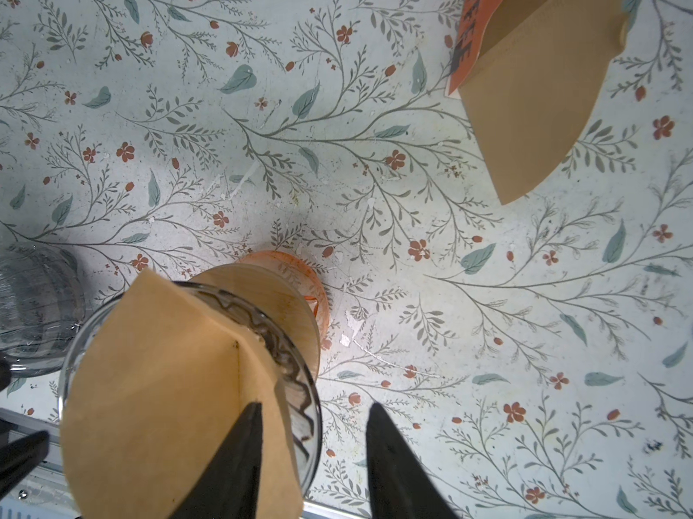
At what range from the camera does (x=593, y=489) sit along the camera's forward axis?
29.5 centimetres

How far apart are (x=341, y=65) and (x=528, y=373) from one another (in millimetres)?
301

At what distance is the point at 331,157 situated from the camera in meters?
0.253

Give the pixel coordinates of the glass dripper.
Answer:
(296, 359)

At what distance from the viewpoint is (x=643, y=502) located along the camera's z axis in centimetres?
29.7

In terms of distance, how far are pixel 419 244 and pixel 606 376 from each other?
0.195m

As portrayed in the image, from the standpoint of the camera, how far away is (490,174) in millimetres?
259

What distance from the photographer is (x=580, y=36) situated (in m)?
0.176

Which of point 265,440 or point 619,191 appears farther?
point 619,191

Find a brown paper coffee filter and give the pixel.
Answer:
[165, 386]

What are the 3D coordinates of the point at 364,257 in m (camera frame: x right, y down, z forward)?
(0.014, -0.002, 0.264)

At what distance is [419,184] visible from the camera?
259mm

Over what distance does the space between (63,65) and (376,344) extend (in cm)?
37.2

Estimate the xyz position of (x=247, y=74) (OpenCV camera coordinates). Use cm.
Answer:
(-8.7, -15.1, 24.2)

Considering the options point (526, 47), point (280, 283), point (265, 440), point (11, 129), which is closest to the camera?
point (265, 440)

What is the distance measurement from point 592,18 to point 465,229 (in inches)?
5.47

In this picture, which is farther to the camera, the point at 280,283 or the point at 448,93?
the point at 448,93

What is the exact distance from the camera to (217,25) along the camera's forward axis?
0.775ft

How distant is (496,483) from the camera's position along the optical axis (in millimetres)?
292
